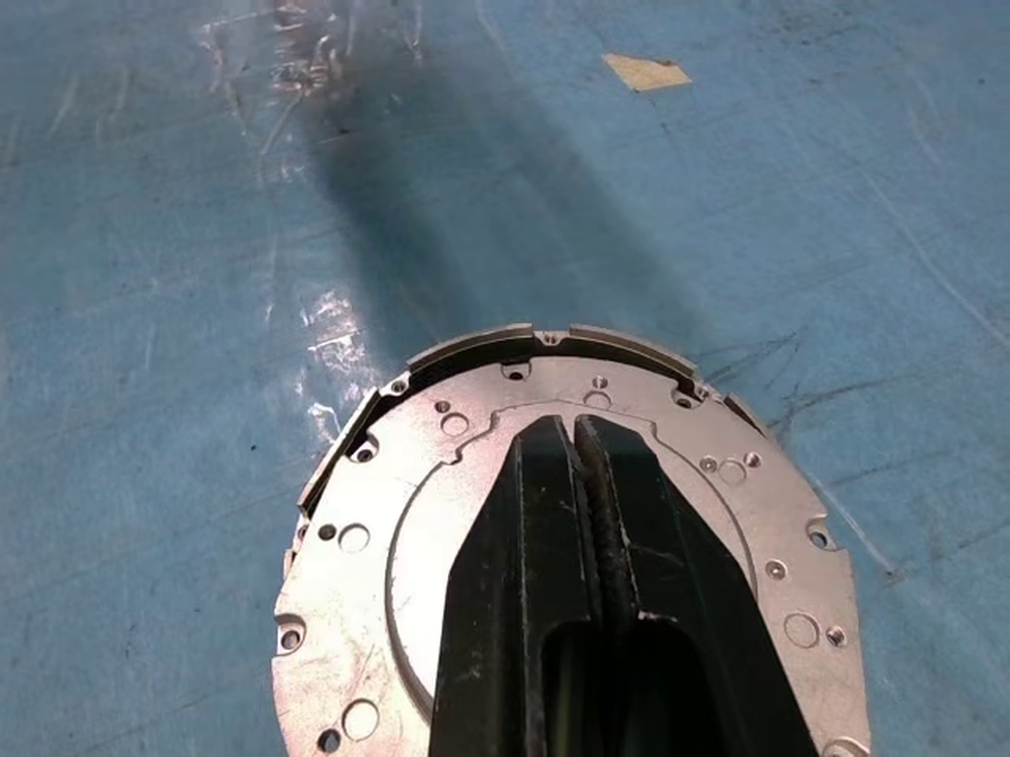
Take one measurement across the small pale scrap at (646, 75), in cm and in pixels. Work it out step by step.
Physical size ≈ 3.0 cm
Endpoints: (612, 71), (691, 81)
Size in pixels = √((691 − 612)² + (81 − 71)²) = 80 px
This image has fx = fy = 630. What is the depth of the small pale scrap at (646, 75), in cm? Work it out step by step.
Depth = focal length × physical size / size in pixels = 630 × 3.0 / 80 = 23.6 cm
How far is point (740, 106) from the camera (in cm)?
22.8
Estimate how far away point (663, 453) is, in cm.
11.6
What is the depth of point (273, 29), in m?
0.261
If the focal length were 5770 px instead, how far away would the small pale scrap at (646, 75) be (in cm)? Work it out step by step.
Depth = focal length × physical size / size in pixels = 5770 × 3.0 / 80 = 216.4 cm
